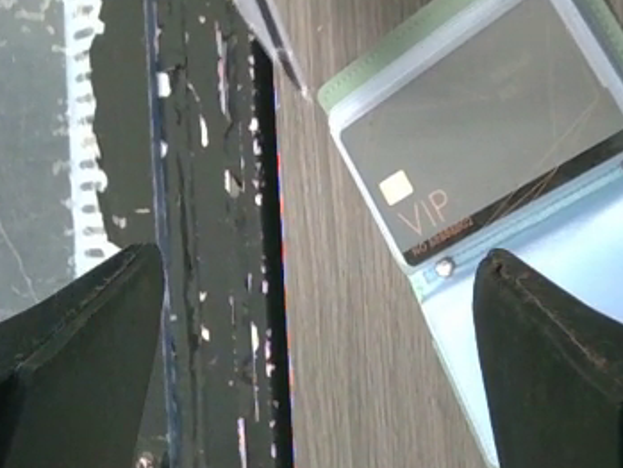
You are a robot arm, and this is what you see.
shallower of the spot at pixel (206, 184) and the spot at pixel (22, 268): The spot at pixel (206, 184)
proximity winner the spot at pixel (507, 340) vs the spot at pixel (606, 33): The spot at pixel (507, 340)
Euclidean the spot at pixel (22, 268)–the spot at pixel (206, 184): 6 in
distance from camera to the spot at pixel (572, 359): 4 in
